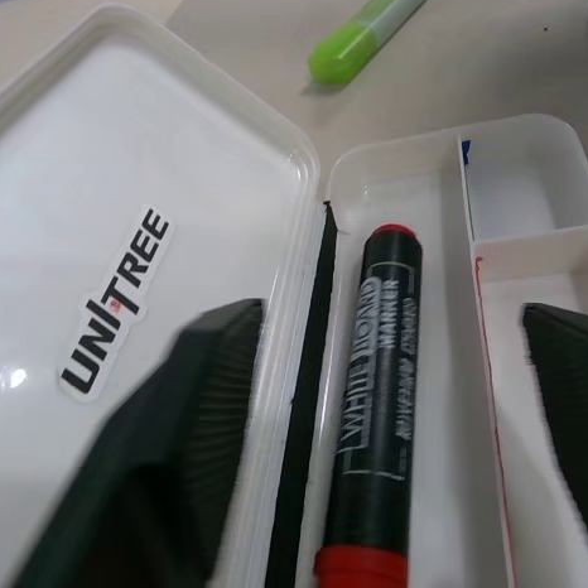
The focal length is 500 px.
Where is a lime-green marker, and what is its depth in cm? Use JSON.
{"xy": [342, 54], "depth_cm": 25.4}
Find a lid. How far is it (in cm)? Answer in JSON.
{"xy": [131, 187], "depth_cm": 13.1}
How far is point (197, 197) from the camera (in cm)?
14.6
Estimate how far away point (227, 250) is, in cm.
14.5
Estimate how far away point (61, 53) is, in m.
0.13
